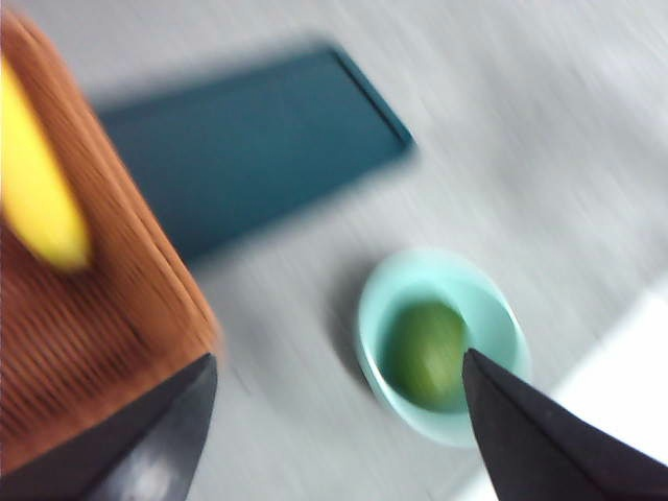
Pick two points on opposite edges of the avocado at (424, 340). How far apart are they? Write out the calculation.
Physical span ≈ 7.2 cm
Edge pixels: (421, 407), (427, 301)
Apparent span = √((427 - 421)² + (407 - 301)²) = 106 px
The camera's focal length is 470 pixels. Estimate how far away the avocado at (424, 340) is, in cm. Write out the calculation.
Depth = focal length × physical span / apparent span = 470 × 7.2 / 106 = 31.9 cm
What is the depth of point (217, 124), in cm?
39.3
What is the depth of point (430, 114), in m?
0.48
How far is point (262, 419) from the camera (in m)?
0.31
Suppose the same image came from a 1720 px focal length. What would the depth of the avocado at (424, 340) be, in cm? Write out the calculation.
Depth = focal length × physical span / apparent span = 1720 × 7.2 / 106 = 116.8 cm
